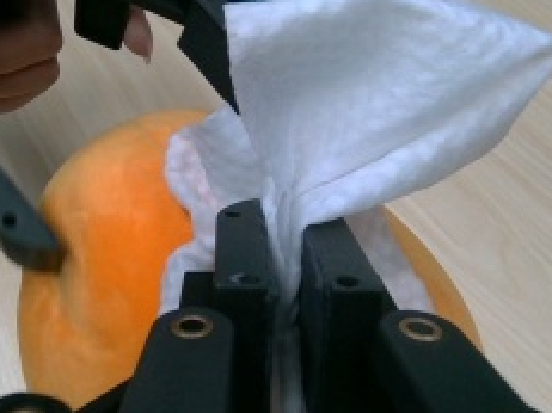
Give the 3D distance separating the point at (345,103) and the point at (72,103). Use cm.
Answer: about 24.2 cm
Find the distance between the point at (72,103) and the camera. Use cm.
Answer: about 29.1 cm
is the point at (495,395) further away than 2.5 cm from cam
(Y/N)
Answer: Y
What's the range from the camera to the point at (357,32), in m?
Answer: about 0.087 m
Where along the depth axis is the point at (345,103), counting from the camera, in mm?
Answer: about 92 mm
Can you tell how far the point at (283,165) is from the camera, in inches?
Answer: about 3.7 in
